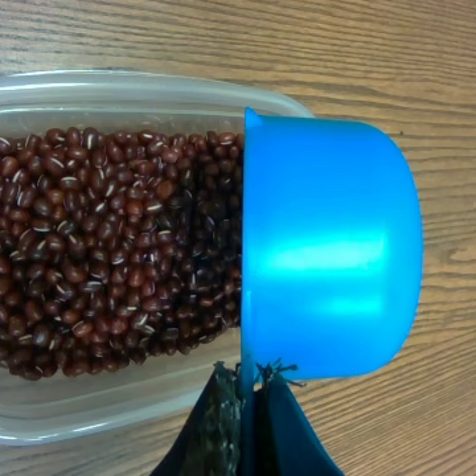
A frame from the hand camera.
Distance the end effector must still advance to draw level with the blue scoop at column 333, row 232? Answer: 17 mm.
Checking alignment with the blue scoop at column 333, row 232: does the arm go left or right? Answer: Right.
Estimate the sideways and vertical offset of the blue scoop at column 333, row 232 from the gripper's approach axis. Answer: 17 mm to the right, then 31 mm up.
